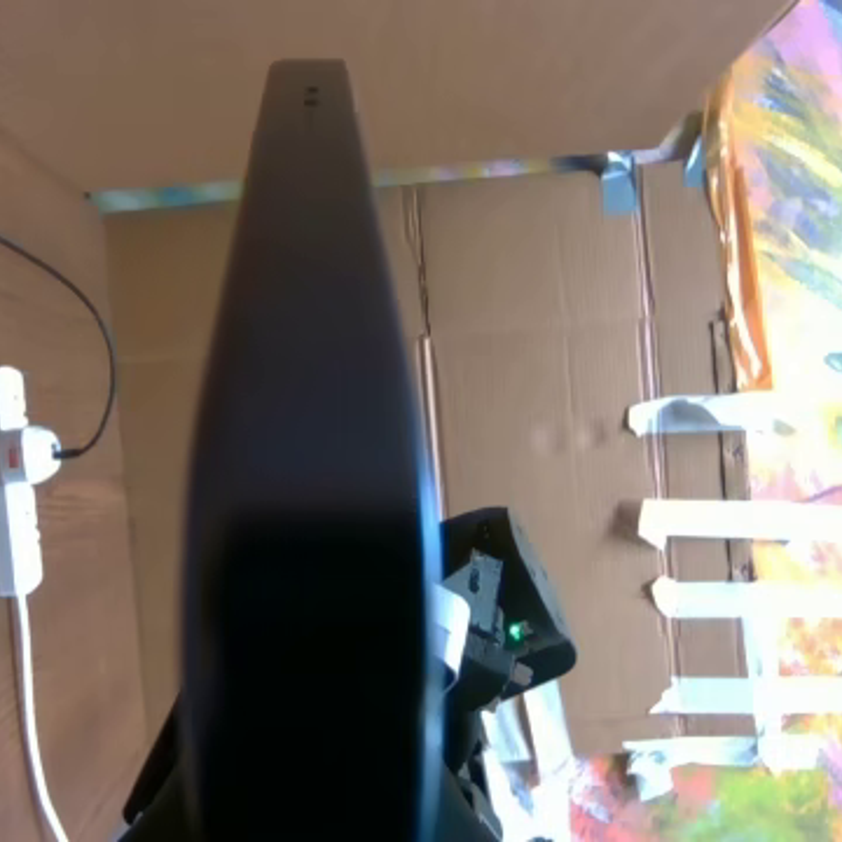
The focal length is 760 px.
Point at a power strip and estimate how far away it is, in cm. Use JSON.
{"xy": [19, 464], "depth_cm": 66.1}
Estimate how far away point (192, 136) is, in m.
0.86
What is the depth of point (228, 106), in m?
0.79
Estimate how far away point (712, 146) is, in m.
1.05
